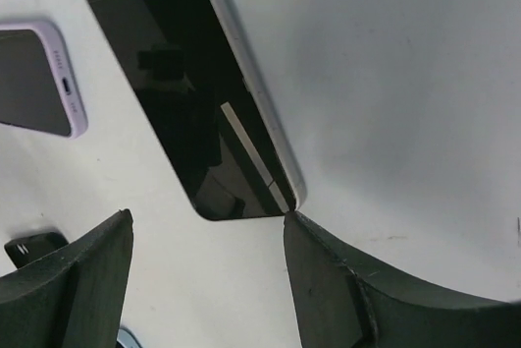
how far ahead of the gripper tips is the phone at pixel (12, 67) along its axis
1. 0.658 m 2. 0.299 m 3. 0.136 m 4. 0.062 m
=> 3
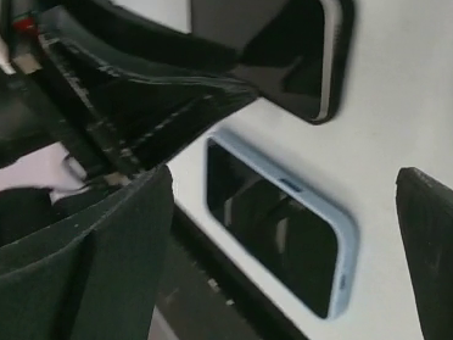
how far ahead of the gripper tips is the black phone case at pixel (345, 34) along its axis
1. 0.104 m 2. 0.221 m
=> 1
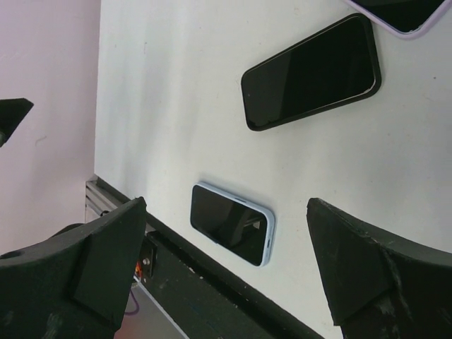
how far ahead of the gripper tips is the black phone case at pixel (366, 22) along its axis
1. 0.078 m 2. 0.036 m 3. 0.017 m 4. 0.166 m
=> 4
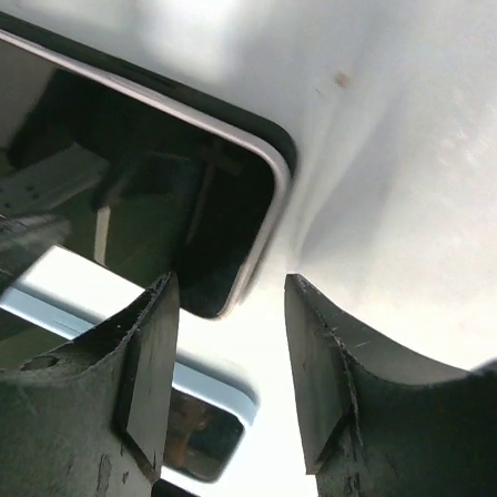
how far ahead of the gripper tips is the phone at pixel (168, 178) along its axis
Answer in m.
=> 0.021 m
